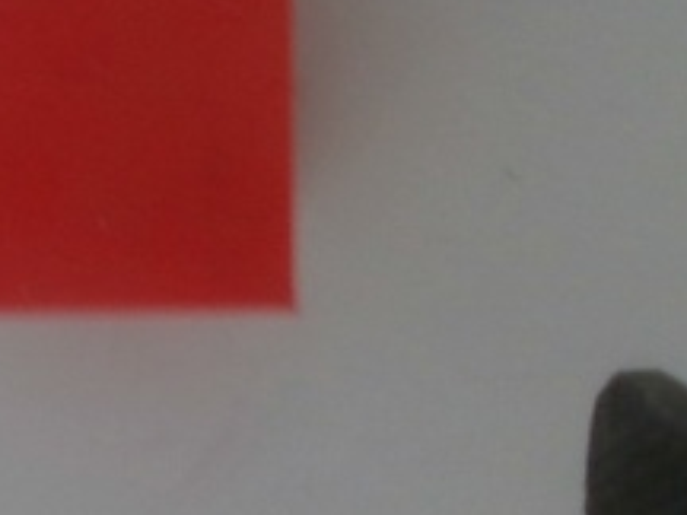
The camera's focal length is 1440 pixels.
Query: How much distance separates the camera from the red cube at (103, 119)? A rough figure will do.
Result: Roughly 173 millimeters.
Query: More than 100 millimeters between the camera and point (415, 208)? True or false?
Result: True.
Query: From this vantage point, how far off is point (491, 408)? A rough figure will do.
Result: The depth is 244 millimeters.
Query: How much distance lies between point (360, 344) and the red cube at (103, 119), point to point? A rough figure will do.
Result: It's about 80 millimeters.
Query: Can you tell how far point (580, 141) is from the camera? A rough figure will do.
Result: 239 millimeters.
Query: Is point (650, 456) nearer to the camera than point (360, 344), or the other way round?
Result: Should be point (650, 456).
Query: Tell me the distance from the viewpoint to point (485, 141). A rough figure will do.
Result: Somewhere near 237 millimeters.
Query: How far would I have to move to get from point (580, 141) to point (415, 208) in a straight line? A rough figure will do.
Result: Approximately 28 millimeters.
